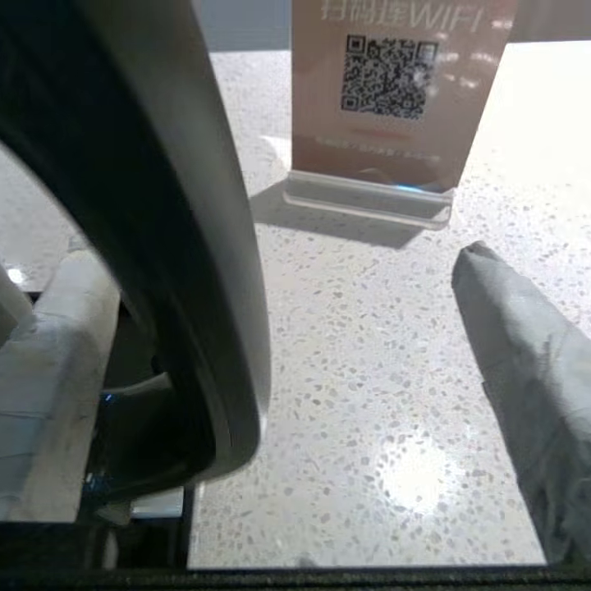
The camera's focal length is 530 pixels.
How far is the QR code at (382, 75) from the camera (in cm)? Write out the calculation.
Physical size ≈ 4.3 cm
Opposite edges: (344, 71), (429, 81)
Size in pixels = √((429 − 344)² + (81 − 71)²) = 86 px
Depth = focal length × physical size / size in pixels = 530 × 4.3 / 86 = 26.5 cm
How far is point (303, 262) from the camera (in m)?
0.304
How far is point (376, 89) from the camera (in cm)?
27.4
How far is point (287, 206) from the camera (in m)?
0.332
